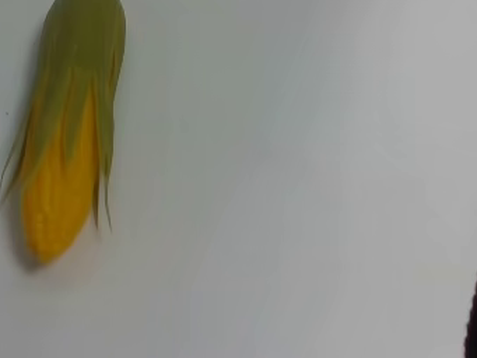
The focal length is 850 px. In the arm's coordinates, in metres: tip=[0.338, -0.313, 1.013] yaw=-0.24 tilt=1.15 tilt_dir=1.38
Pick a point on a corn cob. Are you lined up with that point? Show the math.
Corn cob: at (72, 118)
Going straight down, the gripper lands: below the image
Offset right in the image ≈ -0.057 m
Offset up in the image ≈ 0.234 m
Image right, in the arm's axes = (cos(yaw), sin(yaw)) = (cos(-0.24), sin(-0.24)) = (0.971, -0.238)
Image up, in the arm's axes = (-sin(yaw), cos(yaw)) = (0.238, 0.971)
Move = offset right × image right + offset up × image up = -0.057 × (0.971, -0.238) + 0.234 × (0.238, 0.971) = (0.000, 0.241) m
New position = tip + move = (0.338, -0.313) + (0.000, 0.241) = (0.338, -0.072) m
Length of the move = √(0.000² + 0.241²) = 0.241 m
Lined up (within 0.02 m)? 0.241 ≥ 0.02, so no
